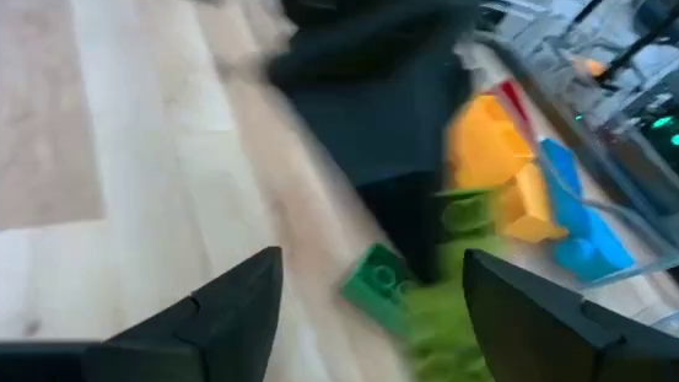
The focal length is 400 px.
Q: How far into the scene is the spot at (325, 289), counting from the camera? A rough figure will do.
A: Roughly 24 centimeters from the viewpoint.
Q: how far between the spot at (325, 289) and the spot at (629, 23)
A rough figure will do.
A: 413 centimeters
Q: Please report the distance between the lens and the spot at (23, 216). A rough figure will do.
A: The depth is 19 centimeters.
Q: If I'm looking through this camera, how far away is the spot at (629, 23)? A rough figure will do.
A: 328 centimeters from the camera.
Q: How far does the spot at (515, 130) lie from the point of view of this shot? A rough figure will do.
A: 32 centimeters, roughly.
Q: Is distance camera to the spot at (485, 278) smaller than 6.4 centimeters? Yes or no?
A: No
